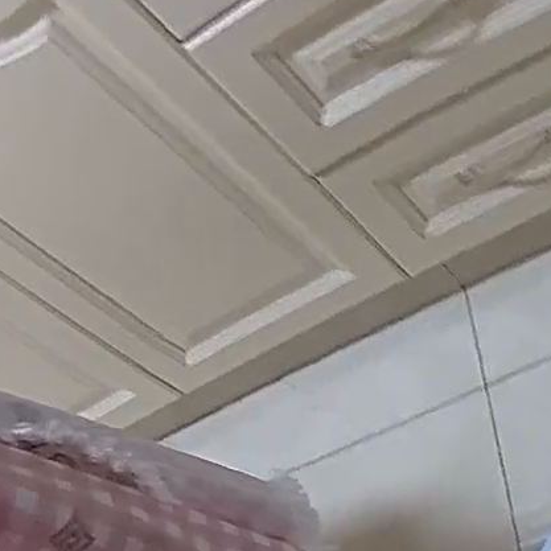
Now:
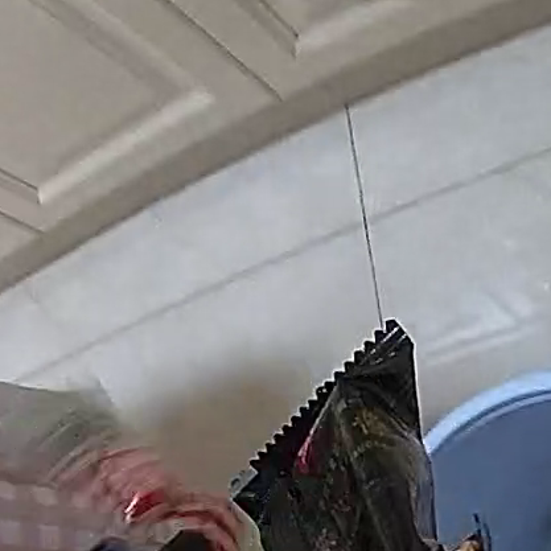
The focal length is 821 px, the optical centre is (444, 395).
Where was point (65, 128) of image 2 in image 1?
[218, 296]
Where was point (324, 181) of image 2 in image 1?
[447, 352]
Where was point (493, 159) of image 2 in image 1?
out of view
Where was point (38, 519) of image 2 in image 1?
out of view
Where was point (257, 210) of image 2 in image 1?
[385, 378]
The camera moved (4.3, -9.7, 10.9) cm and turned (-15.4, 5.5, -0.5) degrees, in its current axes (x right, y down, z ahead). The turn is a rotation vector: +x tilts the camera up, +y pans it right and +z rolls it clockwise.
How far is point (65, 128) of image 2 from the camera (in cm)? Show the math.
In image 1: (218, 296)
Lens distortion: too large to triangulate
Estimated depth: about 83.0 cm
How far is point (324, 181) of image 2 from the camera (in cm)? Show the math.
In image 1: (447, 352)
Lens distortion: too large to triangulate
Estimated depth: about 92.9 cm
